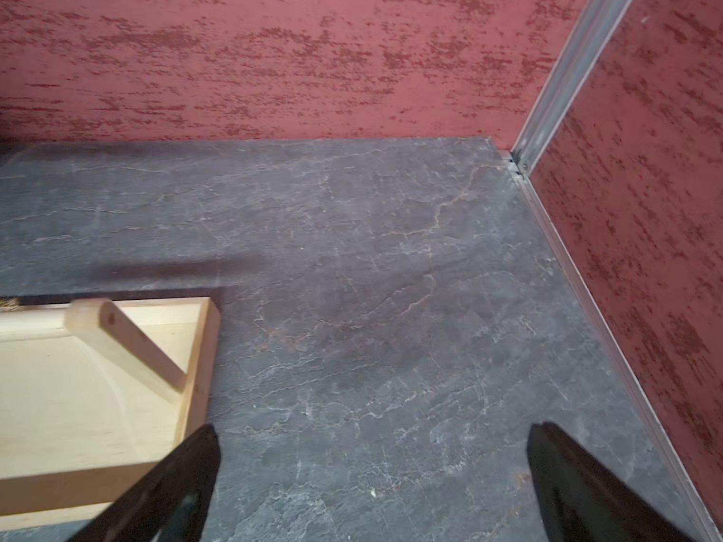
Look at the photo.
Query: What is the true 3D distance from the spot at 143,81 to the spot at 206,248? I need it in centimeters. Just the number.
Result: 22.9
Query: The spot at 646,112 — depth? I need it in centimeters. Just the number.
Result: 34.4
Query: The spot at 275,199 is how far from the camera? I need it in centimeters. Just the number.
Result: 42.3
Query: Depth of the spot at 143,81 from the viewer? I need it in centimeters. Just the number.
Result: 41.5
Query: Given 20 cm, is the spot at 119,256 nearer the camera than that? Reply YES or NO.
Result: NO
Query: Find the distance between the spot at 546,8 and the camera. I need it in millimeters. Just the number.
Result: 385
